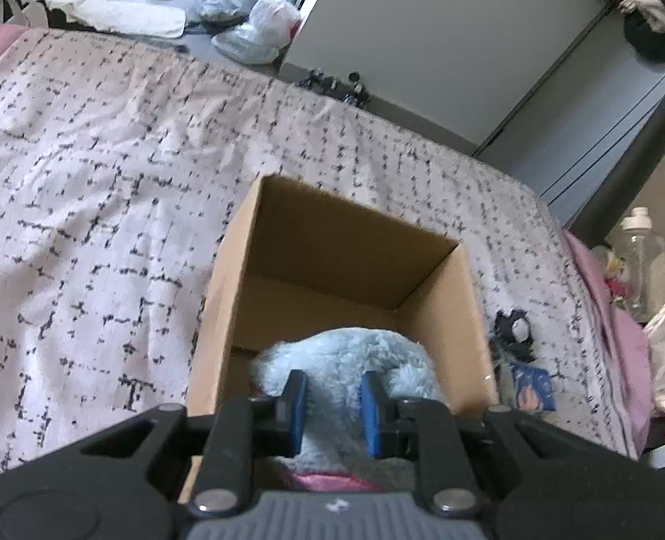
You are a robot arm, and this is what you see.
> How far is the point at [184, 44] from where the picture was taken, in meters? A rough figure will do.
1.26 m or so.
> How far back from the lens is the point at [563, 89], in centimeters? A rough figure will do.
126 cm, roughly.
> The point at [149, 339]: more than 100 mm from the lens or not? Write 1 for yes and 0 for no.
1
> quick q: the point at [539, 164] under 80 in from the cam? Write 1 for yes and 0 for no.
1
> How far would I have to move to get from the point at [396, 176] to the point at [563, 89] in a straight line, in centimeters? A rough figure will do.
It comes to 125 cm.
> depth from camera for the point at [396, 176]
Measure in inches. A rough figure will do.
About 20 in from the camera.
